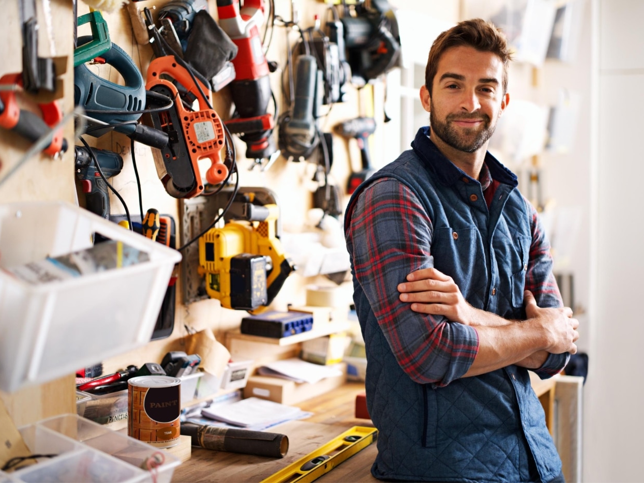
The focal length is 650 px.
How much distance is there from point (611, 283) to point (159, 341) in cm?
347

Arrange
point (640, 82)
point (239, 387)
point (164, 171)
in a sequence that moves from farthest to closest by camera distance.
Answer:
point (640, 82) → point (239, 387) → point (164, 171)

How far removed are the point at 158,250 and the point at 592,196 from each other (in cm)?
392

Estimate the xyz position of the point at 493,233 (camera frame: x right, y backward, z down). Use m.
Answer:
(0.41, -1.54, -0.02)

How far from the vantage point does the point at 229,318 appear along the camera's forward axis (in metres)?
2.04

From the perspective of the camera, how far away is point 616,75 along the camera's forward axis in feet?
14.0

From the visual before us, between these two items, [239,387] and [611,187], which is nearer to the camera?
[239,387]

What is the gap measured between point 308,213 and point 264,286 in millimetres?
577

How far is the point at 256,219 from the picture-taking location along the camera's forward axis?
1816 millimetres

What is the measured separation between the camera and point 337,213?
2343mm

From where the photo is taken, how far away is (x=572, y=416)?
224cm

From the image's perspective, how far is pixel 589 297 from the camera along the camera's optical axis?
420 centimetres

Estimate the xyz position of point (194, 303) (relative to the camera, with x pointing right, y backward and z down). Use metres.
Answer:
(-0.37, -1.89, 0.18)

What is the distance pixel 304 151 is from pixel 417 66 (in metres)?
1.19

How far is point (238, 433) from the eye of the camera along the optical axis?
1604mm

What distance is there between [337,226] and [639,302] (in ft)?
9.28

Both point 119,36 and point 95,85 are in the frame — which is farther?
point 119,36

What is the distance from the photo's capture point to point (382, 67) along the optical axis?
8.01 feet

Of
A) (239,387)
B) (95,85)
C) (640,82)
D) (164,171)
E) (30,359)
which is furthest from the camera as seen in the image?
(640,82)

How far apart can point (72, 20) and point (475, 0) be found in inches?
116

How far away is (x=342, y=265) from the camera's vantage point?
7.46ft

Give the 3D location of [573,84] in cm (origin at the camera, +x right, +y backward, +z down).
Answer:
(166, -424, -103)
